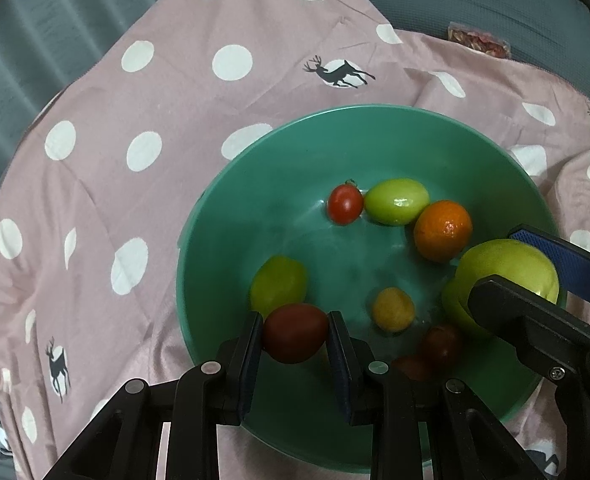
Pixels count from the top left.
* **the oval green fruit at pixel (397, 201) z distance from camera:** 17.1 centimeters
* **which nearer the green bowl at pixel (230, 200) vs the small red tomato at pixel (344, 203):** the green bowl
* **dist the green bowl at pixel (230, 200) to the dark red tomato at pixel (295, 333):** 9.7 centimeters
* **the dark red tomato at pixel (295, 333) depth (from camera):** 10.3 centimeters
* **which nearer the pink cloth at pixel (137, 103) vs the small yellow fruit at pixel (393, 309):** the small yellow fruit
